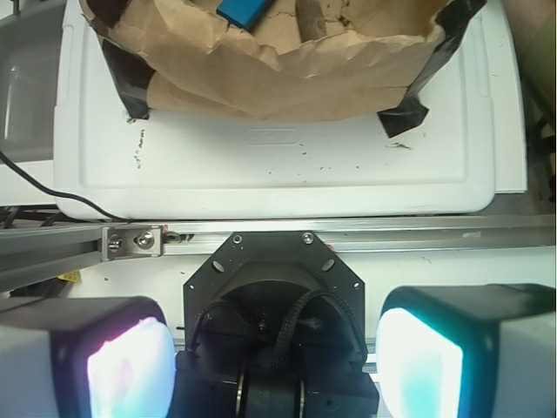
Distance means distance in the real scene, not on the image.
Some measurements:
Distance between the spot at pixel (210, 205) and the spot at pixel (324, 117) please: 4.8 inches
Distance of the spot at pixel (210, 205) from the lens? 10.2 inches
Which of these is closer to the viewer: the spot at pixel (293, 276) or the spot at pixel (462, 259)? the spot at pixel (293, 276)
